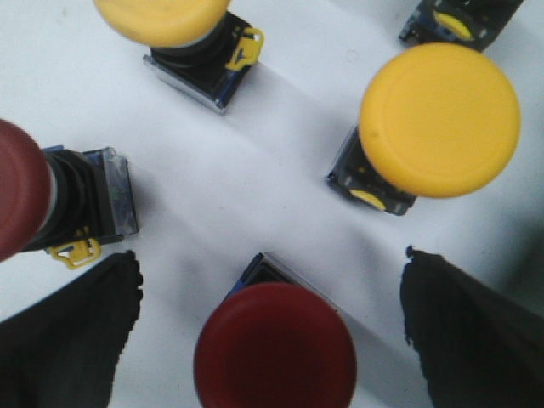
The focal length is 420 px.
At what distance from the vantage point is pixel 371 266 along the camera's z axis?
171 mm

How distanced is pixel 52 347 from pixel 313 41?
15.1cm

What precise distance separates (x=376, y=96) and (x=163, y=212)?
0.349ft

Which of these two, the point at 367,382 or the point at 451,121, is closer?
the point at 451,121

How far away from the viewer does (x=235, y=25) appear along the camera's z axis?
0.143 metres

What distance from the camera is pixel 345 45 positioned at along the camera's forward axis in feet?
0.591

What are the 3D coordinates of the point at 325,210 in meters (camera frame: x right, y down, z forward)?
(0.022, 0.010, 0.174)

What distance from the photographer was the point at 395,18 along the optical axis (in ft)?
0.593

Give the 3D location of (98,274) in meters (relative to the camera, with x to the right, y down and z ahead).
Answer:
(-0.039, 0.020, 0.093)

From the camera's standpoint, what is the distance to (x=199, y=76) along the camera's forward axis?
0.475 feet

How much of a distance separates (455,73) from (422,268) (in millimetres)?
48

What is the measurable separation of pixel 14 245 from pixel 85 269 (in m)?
0.075

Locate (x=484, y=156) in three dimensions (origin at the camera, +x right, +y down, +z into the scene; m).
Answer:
(0.051, -0.007, 0.100)

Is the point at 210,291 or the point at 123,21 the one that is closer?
the point at 123,21

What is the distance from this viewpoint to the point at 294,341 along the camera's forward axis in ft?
0.320

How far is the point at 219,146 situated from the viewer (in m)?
0.177

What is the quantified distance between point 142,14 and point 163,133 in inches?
3.02

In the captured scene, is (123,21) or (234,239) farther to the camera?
(234,239)

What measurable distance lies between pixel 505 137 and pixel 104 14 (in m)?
0.104

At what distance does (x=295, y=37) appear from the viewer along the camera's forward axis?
0.593ft

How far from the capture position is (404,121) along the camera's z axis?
0.331 ft
